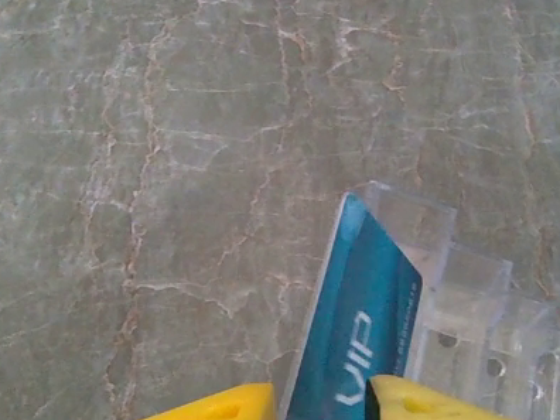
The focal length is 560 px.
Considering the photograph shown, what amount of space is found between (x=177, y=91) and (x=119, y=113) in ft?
0.09

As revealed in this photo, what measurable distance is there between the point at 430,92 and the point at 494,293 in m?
0.10

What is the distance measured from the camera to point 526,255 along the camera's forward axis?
0.24 metres

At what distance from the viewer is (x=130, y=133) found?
9.77 inches

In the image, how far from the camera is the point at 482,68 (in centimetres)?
27.2

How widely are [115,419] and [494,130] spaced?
0.20 metres

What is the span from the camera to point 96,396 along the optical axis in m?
0.21

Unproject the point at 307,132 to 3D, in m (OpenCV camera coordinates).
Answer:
(0.013, -0.035, 0.253)

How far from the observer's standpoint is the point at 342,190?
24.3 centimetres

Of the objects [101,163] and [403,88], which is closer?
[101,163]

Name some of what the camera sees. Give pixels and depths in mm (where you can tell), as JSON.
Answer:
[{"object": "card", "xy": [345, 371], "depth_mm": 117}, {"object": "clear plastic tray", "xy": [495, 314]}]

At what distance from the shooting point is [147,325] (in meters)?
0.22

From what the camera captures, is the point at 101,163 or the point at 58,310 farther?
the point at 101,163

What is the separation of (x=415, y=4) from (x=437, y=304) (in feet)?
0.52

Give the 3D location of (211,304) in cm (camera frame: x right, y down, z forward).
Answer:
(-2.7, 3.7, 22.2)

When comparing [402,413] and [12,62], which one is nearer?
[402,413]

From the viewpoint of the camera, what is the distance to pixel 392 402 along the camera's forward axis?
0.08 meters

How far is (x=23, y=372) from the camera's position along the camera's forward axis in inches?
8.24
